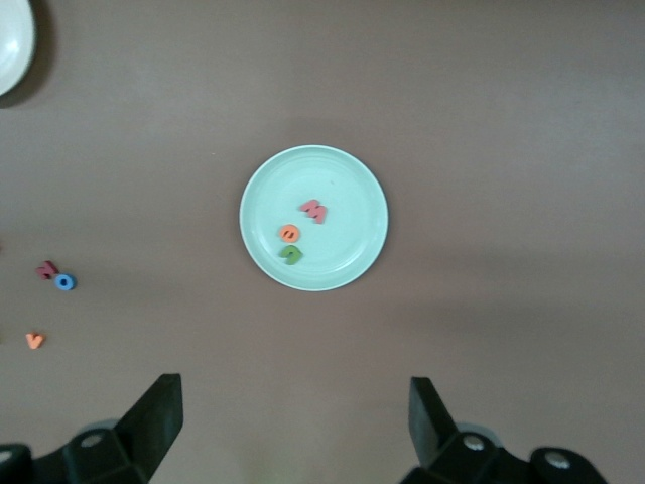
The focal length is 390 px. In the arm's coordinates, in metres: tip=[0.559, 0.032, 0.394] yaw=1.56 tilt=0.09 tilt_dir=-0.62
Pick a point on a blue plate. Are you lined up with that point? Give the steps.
Blue plate: pixel (339, 247)
Going straight down, the gripper lands at: (328, 233)
Gap right in the picture: about 0.014 m
Gap up in the picture: about -0.020 m
Picture right, in the arm's axes = (cos(yaw), sin(yaw)) = (cos(1.56), sin(1.56)) = (0.011, 1.000)
Picture up, in the arm's axes = (-sin(yaw), cos(yaw)) = (-1.000, 0.011)
Move = gap right * picture right + gap up * picture up = 0.014 * (0.011, 1.000) + (-0.020) * (-1.000, 0.011) = (0.020, 0.014) m
Goal = tip + move = (0.559, 0.032) + (0.020, 0.014) = (0.579, 0.046) m
Length of the move = sqrt(0.020^2 + 0.014^2) = 0.024 m
Lined up (within 0.02 m)? 0.024 >= 0.02, so no
